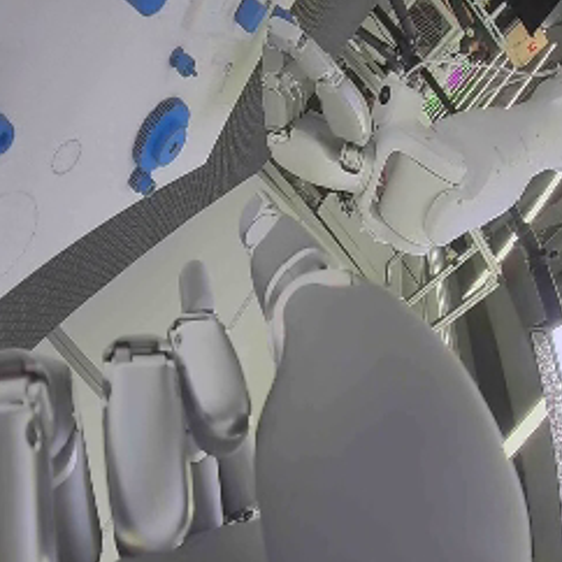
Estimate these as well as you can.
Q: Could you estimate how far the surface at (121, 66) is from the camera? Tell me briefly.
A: Approximately 17.2 cm.
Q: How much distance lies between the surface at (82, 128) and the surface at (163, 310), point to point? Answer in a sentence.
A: I get 106.9 cm.
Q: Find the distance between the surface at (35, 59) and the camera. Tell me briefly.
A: Somewhere near 11.0 cm.
